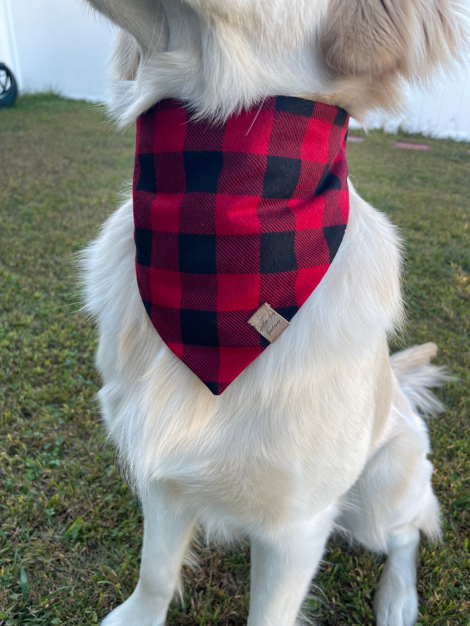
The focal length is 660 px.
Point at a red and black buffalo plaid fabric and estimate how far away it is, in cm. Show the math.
Position in the image: (234, 223)
Endpoints: (186, 364), (279, 95)
Size in pixels = sqrt((279 - 186)**2 + (364 - 95)**2) = 285 px
True size ~ 18.6 cm
Depth = focal length * true size / size in pixels = 660 * 18.6 / 285 = 43.1 cm
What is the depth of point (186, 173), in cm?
42.8
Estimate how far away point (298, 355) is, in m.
0.44
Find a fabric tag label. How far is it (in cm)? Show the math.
Position in the image: (268, 322)
Endpoints: (256, 312), (281, 334)
Size in pixels = sqrt((281 - 256)**2 + (334 - 312)**2) = 33 px
True size ~ 2.2 cm
Depth = focal length * true size / size in pixels = 660 * 2.2 / 33 = 44.0 cm
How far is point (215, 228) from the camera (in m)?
0.43
